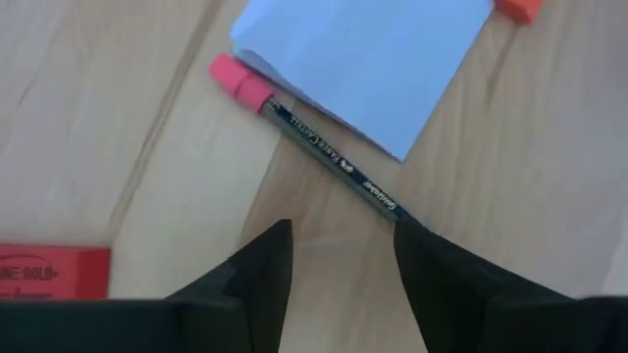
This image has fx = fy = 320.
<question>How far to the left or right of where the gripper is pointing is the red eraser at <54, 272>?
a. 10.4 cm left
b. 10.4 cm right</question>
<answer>a.</answer>
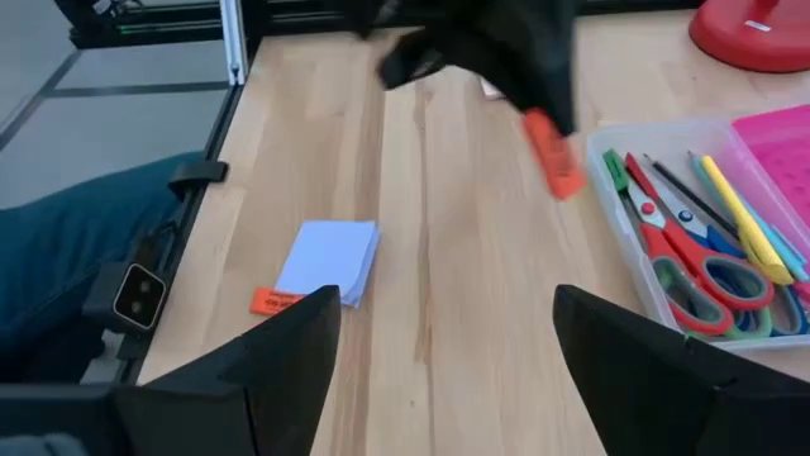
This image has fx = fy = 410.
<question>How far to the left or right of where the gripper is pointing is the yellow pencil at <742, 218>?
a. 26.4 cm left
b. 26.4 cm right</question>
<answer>b.</answer>
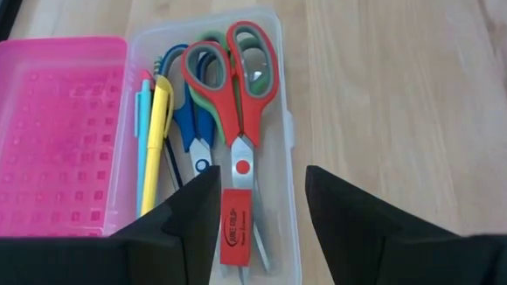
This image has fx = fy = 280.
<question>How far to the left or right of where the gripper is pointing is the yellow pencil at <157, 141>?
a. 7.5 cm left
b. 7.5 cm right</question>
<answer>a.</answer>
